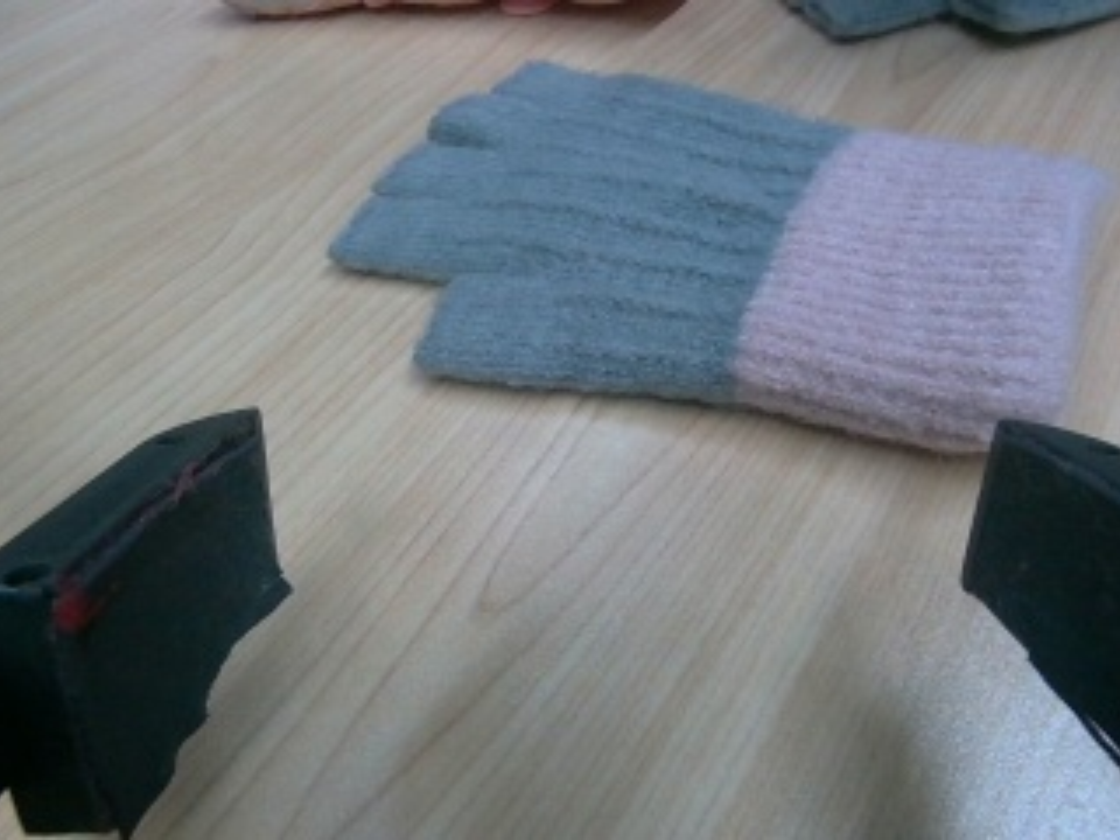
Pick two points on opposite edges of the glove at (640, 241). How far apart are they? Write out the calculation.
Physical span ≈ 15.6 cm
Edge pixels: (369, 201), (1075, 305)
Span in pixels = sqrt((1075 - 369)^2 + (305 - 201)^2) = 714 px
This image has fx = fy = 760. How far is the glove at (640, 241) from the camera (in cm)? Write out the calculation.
Depth = focal length * physical span / span in pixels = 760 * 15.6 / 714 = 16.6 cm
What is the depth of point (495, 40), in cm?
26.0
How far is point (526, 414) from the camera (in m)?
0.153
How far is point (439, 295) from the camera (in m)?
0.179
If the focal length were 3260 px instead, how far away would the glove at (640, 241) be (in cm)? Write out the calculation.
Depth = focal length * physical span / span in pixels = 3260 * 15.6 / 714 = 71.2 cm
